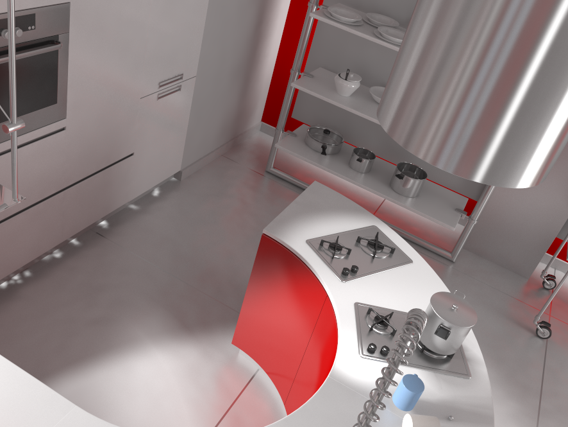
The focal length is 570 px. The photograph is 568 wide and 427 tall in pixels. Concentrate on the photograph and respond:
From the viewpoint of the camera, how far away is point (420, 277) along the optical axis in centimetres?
263

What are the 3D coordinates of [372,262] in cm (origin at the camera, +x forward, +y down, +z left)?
(263, 23, -41)

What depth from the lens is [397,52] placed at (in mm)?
4235

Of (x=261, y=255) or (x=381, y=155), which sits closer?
(x=261, y=255)

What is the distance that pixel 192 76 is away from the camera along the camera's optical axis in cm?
388

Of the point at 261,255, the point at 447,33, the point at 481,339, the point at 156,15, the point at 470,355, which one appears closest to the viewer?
the point at 447,33

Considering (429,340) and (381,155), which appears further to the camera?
(381,155)

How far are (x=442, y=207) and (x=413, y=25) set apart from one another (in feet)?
8.41

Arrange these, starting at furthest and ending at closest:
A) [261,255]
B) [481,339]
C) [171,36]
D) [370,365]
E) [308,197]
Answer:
[481,339]
[171,36]
[308,197]
[261,255]
[370,365]

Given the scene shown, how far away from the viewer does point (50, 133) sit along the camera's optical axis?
2.90 m

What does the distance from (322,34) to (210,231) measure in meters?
1.79

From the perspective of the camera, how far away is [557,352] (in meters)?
3.82

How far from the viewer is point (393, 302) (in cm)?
244

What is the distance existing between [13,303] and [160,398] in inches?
38.4

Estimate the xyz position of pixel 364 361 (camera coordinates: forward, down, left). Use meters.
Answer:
(2.12, 0.55, -0.30)

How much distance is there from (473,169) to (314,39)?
9.82 feet

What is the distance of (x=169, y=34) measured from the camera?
3414mm

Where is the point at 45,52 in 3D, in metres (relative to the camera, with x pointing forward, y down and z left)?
(2.61, -0.73, 1.09)

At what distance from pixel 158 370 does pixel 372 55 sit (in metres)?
2.78

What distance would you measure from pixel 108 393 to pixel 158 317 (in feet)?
1.85

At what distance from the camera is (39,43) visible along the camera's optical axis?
2551 mm

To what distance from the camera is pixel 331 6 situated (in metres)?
4.09

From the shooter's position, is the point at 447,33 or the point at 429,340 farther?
the point at 429,340
